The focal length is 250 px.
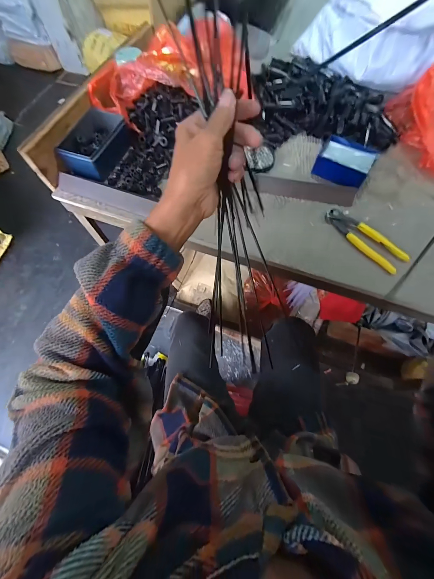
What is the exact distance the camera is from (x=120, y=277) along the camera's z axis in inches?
8.73

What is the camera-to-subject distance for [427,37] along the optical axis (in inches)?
23.46

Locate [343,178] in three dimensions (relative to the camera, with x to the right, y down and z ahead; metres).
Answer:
(0.276, -0.241, 0.543)

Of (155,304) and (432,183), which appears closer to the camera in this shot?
(155,304)

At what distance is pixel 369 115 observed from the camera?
612 millimetres

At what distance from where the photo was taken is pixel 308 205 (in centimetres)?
53.0

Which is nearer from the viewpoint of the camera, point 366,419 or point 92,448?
point 92,448

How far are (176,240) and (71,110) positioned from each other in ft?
1.773

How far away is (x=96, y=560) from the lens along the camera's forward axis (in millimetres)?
153

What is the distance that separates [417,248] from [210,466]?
572mm

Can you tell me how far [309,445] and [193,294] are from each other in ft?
2.797

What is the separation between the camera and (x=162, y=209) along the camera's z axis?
0.230m

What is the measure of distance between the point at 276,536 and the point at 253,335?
1.000 m

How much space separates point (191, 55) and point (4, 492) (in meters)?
0.777

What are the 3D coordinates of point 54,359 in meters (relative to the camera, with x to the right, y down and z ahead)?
(-0.148, 0.064, 0.228)

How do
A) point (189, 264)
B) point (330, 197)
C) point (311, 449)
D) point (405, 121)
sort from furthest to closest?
point (189, 264) > point (405, 121) > point (330, 197) > point (311, 449)

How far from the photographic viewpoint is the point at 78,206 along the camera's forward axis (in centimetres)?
57.1

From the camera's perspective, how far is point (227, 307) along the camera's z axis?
1194mm

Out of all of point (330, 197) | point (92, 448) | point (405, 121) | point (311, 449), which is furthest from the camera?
point (405, 121)

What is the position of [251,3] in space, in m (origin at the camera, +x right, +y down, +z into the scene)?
(0.126, -1.030, 0.900)

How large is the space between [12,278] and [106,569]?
1949mm

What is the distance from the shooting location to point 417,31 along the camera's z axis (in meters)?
0.582

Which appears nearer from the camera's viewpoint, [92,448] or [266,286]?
[92,448]
